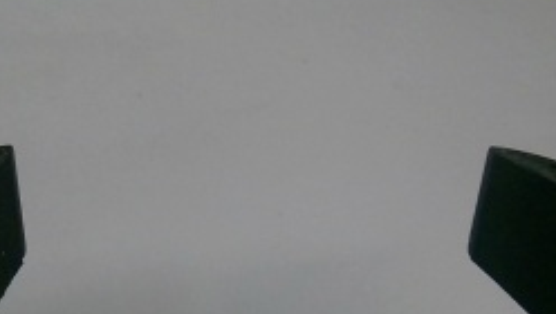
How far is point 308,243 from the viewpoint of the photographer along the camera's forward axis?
22.9 centimetres

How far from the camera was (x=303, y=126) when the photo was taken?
28.8 centimetres

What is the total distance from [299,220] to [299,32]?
0.577 ft

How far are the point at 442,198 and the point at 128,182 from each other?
0.168 meters

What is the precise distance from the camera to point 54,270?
18.2 cm

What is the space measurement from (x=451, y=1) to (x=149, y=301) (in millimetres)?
410

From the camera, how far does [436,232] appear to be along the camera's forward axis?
257 mm

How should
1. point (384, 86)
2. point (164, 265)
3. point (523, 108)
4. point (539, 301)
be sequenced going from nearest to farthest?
point (539, 301) → point (164, 265) → point (384, 86) → point (523, 108)

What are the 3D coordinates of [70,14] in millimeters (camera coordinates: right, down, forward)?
(-136, -94, 306)

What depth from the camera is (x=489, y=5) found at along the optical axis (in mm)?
492

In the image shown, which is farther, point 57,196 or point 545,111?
point 545,111

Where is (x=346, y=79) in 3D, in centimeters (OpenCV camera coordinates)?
(4.4, -5.2, 33.6)

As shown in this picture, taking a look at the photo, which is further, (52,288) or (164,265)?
(164,265)

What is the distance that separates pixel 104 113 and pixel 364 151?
0.483 ft

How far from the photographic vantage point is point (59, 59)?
0.892 ft

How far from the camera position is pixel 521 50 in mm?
435

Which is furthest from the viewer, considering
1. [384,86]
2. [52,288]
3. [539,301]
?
[384,86]

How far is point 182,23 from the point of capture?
33.3cm

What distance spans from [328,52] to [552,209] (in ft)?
0.919

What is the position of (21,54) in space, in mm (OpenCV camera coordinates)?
(-148, -59, 265)

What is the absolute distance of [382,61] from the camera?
0.364 m

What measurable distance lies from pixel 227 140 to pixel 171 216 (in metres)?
0.061
